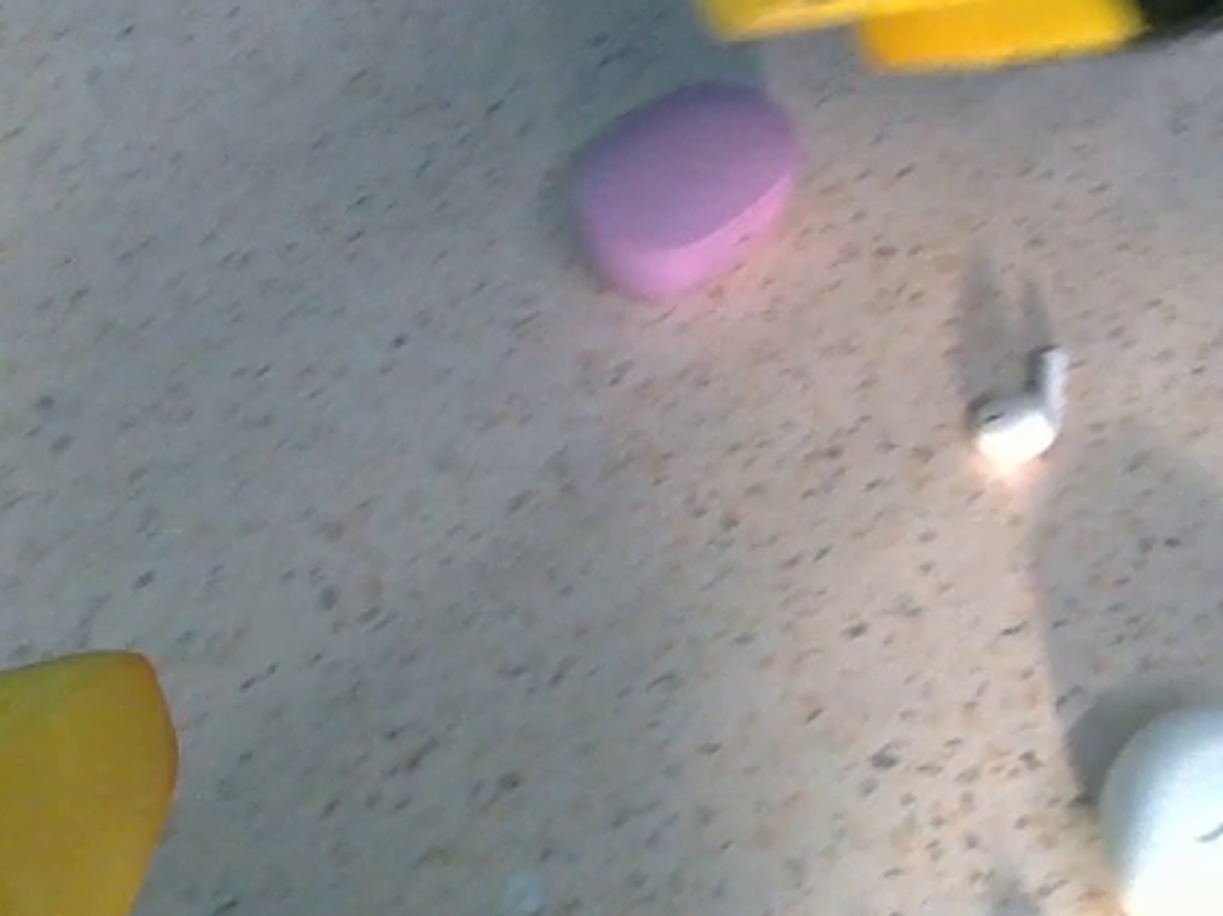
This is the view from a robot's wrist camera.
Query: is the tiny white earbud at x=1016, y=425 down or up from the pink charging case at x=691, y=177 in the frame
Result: Down
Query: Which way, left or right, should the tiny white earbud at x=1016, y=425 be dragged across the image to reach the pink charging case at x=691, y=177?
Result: Left
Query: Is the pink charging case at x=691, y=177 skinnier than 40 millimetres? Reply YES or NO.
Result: NO
